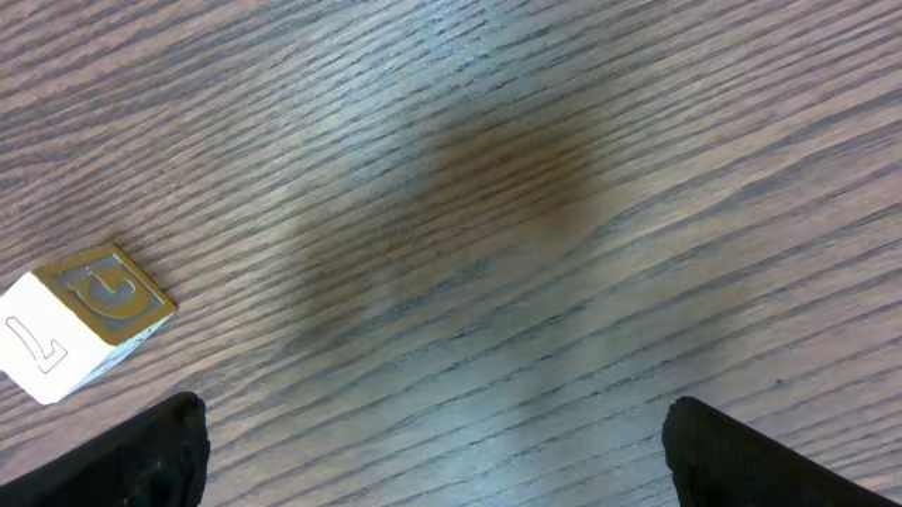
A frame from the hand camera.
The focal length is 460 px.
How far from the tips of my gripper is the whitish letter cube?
From the end effector fingertips to the whitish letter cube it is 0.105 m.
